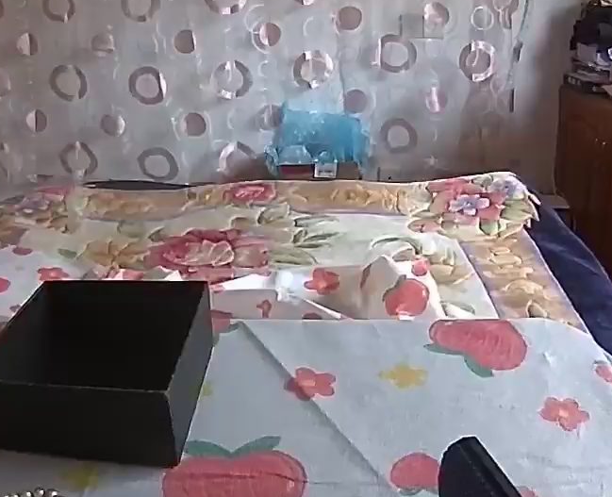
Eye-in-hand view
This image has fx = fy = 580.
Quick one: depth of the surface at (46, 259)? Measure in cm.
Answer:
approximately 116.3 centimeters
Does the surface at (514, 231) fall at a range of less than 90 centimeters from the camera?
Answer:
no
What distance is there between the surface at (46, 259) and the surface at (402, 484)? Measure in cm.
Answer:
approximately 106.2 centimeters
Distance from the surface at (320, 448) to the surface at (16, 216)? Measure in cm.
Answer:
approximately 124.0 centimeters
What depth would a depth sensor at the camera report for the surface at (550, 56)? Measure in cm.
Answer:
approximately 205.8 centimeters
